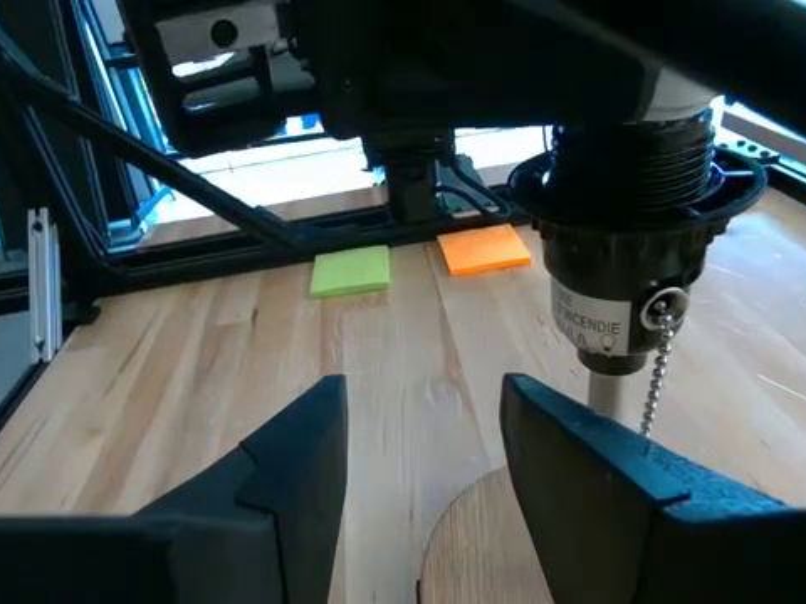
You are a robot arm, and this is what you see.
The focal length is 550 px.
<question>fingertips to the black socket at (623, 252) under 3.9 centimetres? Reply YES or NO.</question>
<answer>NO</answer>
